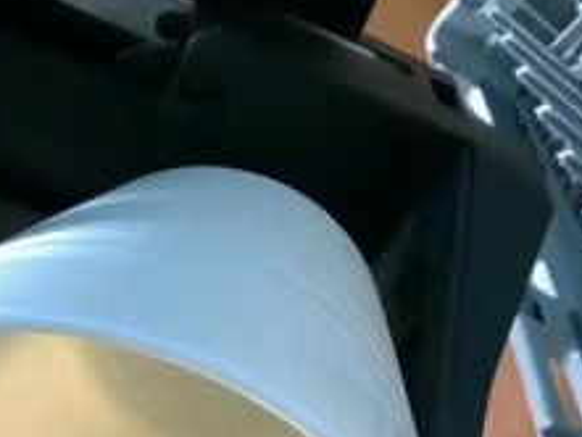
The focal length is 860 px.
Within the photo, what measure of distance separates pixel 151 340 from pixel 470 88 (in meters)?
0.543

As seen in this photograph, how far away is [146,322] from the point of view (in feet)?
0.248

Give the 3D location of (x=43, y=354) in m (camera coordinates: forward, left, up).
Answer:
(0.124, 0.034, -0.019)

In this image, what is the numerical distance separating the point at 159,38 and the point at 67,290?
7.2 centimetres

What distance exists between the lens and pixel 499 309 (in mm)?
138

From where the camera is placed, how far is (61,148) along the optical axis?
0.149m

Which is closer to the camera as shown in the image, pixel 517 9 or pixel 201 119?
pixel 201 119

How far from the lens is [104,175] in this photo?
0.151m

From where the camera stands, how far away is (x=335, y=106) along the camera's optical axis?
0.477 ft

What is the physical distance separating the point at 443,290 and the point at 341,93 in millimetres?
37

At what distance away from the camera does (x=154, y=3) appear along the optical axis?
0.141 meters

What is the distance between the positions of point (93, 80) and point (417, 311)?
0.211 ft

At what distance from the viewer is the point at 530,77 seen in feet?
1.815

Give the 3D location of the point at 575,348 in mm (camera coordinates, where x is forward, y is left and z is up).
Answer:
(382, -132, -61)

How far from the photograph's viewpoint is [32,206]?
156 millimetres

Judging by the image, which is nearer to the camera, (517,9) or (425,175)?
(425,175)

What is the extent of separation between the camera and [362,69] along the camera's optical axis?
0.490ft

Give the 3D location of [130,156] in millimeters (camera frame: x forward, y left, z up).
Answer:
(149, 26, 10)

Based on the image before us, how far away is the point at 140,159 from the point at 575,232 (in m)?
0.394

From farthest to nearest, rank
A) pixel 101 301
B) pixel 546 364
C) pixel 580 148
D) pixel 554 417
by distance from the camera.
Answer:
1. pixel 580 148
2. pixel 546 364
3. pixel 554 417
4. pixel 101 301

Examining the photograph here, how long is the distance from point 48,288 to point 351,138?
7.8 cm

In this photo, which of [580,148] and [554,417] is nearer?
[554,417]

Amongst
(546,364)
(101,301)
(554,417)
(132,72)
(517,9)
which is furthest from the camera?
(517,9)
